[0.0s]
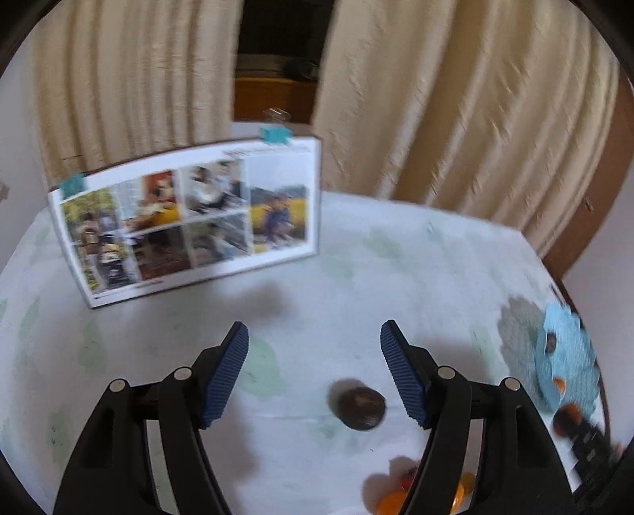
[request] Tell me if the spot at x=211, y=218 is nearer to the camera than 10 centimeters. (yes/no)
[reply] No
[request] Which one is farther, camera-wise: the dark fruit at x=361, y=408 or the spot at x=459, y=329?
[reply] spot at x=459, y=329
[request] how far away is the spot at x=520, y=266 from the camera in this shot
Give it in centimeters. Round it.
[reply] 39
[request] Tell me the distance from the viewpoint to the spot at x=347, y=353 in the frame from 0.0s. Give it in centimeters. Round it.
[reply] 23
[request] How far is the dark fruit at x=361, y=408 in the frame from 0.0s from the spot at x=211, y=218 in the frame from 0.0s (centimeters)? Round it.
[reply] 22
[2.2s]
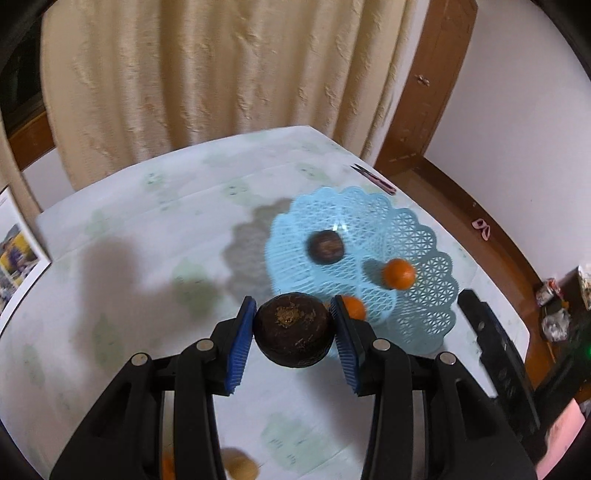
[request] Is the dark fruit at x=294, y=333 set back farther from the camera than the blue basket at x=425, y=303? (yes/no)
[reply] No
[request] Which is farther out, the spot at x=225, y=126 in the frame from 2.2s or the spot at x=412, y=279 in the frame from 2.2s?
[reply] spot at x=225, y=126 in the frame from 2.2s
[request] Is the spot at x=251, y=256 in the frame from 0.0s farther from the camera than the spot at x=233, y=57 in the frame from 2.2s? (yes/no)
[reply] No
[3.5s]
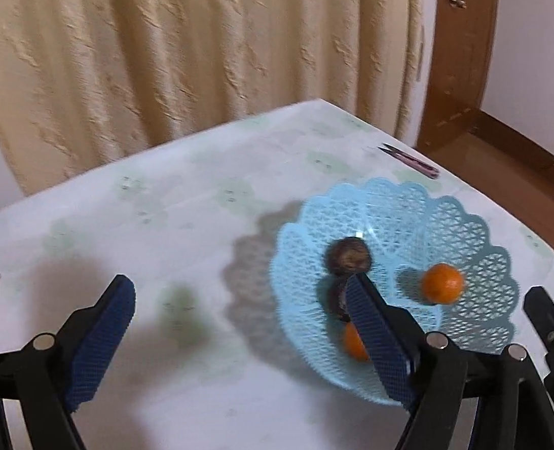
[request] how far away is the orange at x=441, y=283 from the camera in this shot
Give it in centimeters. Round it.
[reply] 24
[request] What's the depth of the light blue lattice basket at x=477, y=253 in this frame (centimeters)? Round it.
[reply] 26
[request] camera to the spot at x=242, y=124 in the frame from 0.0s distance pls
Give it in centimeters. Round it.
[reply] 52
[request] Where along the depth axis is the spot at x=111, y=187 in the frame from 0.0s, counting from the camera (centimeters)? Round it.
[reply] 16
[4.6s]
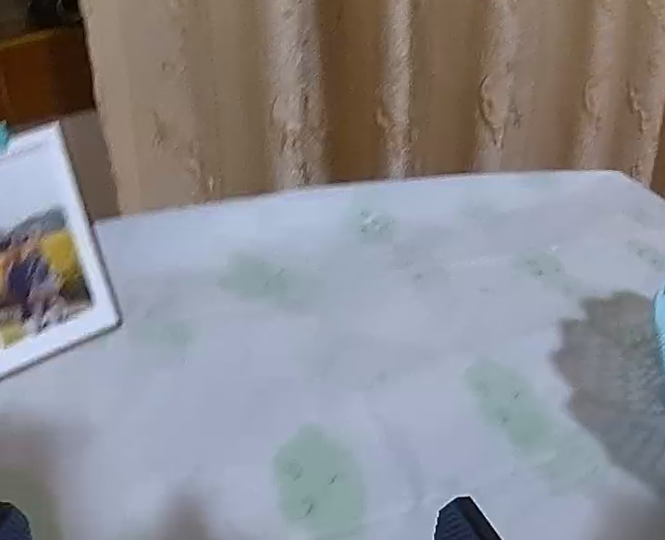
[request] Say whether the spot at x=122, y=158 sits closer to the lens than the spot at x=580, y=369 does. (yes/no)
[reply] No
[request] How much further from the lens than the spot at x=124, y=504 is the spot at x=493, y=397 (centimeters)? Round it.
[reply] 8
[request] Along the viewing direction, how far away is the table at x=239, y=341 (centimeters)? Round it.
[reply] 35
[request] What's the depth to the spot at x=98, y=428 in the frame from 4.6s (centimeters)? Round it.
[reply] 28
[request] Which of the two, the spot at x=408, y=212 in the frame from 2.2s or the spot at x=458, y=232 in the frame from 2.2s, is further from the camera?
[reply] spot at x=458, y=232 in the frame from 2.2s
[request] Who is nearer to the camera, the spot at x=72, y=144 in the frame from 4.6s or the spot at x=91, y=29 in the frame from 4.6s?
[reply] spot at x=91, y=29 in the frame from 4.6s
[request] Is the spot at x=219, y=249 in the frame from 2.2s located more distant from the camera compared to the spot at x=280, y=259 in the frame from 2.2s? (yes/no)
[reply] Yes
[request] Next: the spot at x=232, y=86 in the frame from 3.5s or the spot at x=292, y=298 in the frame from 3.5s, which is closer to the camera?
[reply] spot at x=292, y=298 in the frame from 3.5s
